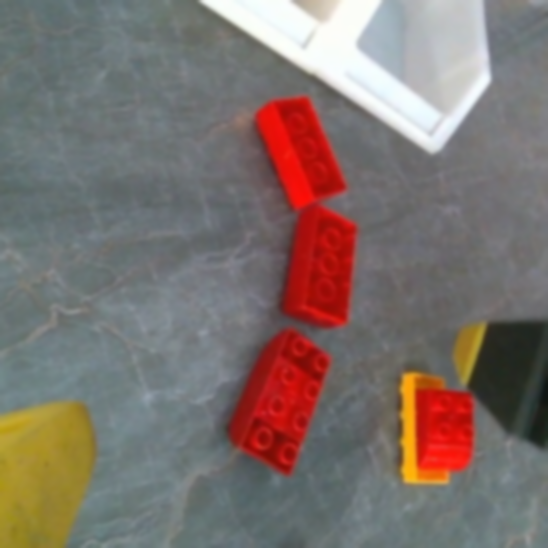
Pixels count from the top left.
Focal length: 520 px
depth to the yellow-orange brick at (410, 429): 31.3 cm.
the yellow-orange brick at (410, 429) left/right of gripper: Right.
